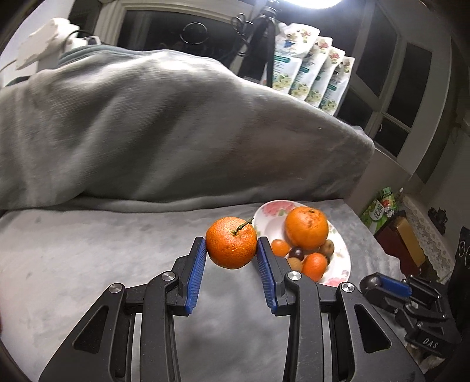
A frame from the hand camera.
- What gripper opening do I need for the orange at (231, 248)? Roughly is fine. Reply in plain English.
- 3 cm, roughly.
- Tell me how far into the scene the grey blanket at (167, 129) sits, measured from the camera. Roughly is fine. Reply in plain English.
- Estimated at 20 cm.
- Say the depth of the orange at (231, 248). Roughly is fine. Reply in plain English.
- Maybe 11 cm.
